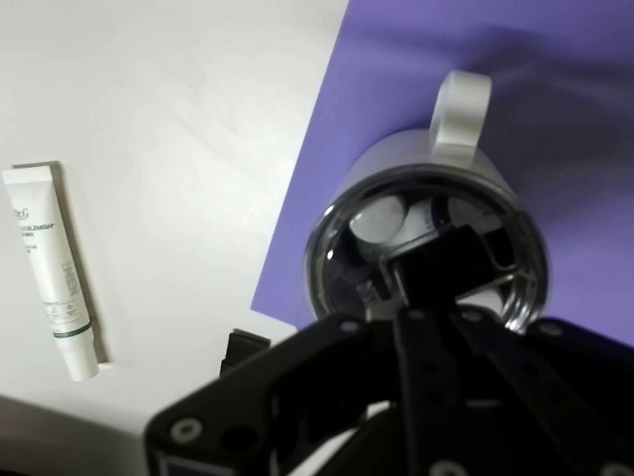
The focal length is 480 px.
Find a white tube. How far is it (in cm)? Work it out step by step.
Pixel: (29, 182)
Opposite edges: (25, 168), (91, 376)
Size in pixels = √((91 - 25)² + (376 - 168)²) = 218 px
Real size ≈ 14.1 cm
Depth = focal length × real size / size in pixels = 480 × 14.1 / 218 = 31.0 cm
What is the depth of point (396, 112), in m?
0.247
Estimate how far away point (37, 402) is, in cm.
36.7
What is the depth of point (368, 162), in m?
0.202
